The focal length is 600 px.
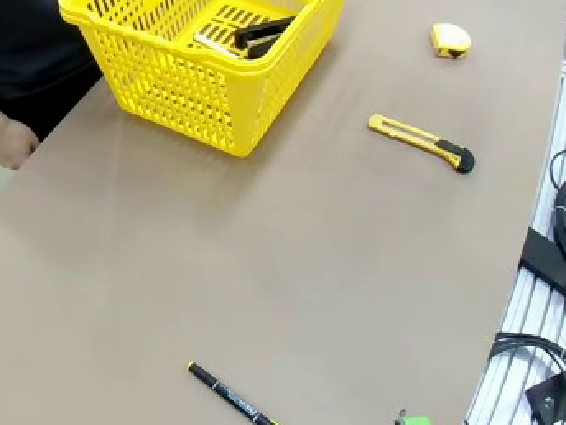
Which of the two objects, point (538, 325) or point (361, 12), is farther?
point (361, 12)

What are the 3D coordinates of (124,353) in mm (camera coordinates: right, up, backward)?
(-160, -143, -578)

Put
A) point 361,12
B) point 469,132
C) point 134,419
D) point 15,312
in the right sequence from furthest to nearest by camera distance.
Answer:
point 361,12 → point 469,132 → point 15,312 → point 134,419

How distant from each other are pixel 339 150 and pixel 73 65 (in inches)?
18.76

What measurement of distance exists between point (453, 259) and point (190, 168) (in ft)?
1.07

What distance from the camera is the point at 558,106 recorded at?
103.0cm

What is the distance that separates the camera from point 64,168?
69.8cm

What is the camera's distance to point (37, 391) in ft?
1.79

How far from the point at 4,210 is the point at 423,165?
519mm

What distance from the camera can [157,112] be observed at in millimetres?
700

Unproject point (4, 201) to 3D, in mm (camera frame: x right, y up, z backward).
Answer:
(-336, 17, -668)

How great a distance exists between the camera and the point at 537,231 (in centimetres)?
87.0

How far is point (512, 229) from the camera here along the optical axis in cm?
69.7

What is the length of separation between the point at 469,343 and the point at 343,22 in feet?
1.70

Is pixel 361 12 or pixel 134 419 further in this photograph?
pixel 361 12

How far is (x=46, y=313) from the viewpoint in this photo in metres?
0.59

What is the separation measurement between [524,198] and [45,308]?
59.1 centimetres

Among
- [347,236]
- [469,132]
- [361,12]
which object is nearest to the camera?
[347,236]

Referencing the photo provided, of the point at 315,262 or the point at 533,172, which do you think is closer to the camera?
the point at 315,262

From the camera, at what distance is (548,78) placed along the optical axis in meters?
0.86

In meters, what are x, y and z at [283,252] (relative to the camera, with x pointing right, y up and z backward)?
(0.001, -0.044, -0.656)

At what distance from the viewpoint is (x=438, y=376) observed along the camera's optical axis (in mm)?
589

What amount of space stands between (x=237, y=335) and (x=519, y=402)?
1.326 feet
